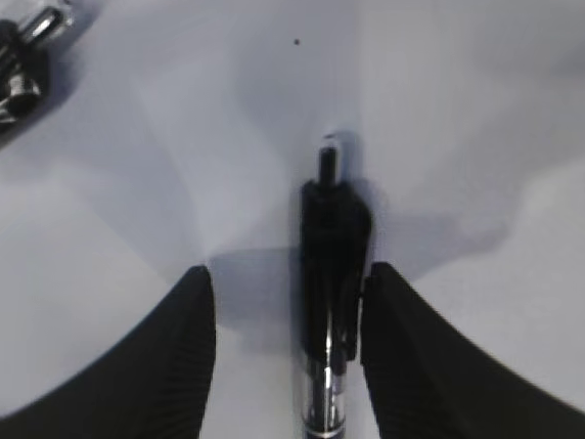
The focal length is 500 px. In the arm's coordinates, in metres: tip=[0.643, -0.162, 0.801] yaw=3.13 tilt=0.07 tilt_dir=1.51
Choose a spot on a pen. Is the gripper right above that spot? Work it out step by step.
Pen: pixel (334, 223)
Spot straight below the gripper: (285, 276)
Gap right in the picture: about 0.011 m
Gap up in the picture: about 0.019 m
Picture right, in the arm's axes = (cos(yaw), sin(yaw)) = (cos(3.13), sin(3.13)) = (-1.000, 0.012)
Picture up, in the arm's axes = (-sin(yaw), cos(yaw)) = (-0.012, -1.000)
Move = gap right * picture right + gap up * picture up = 0.011 * (-1.000, 0.012) + 0.019 * (-0.012, -1.000) = (-0.011, -0.019) m
New position = tip + move = (0.643, -0.162) + (-0.011, -0.019) = (0.632, -0.181) m
Distance to move = sqrt((-0.011)^2 + (-0.019)^2) = 0.022 m
Lined up (within 0.02 m)? 0.022 >= 0.02, so no
